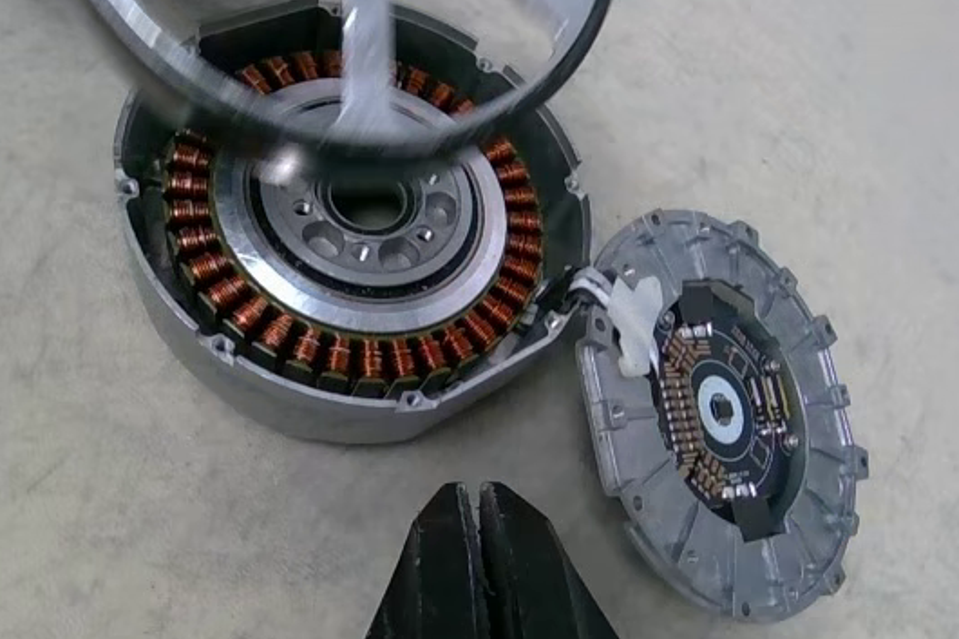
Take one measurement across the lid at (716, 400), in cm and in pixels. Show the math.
Physical size ~ 6.9 cm
Edges: (665, 210), (775, 619)
Apparent size = sqrt((775 - 665)**2 + (619 - 210)**2) = 424 px
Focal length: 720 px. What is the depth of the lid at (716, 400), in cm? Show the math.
Distance from the camera = focal length * physical size / apparent size = 720 * 6.9 / 424 = 11.7 cm
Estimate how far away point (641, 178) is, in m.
0.147
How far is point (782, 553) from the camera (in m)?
0.116
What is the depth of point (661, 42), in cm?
16.3
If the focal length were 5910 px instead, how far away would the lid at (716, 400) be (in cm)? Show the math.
Distance from the camera = focal length * physical size / apparent size = 5910 * 6.9 / 424 = 96.2 cm
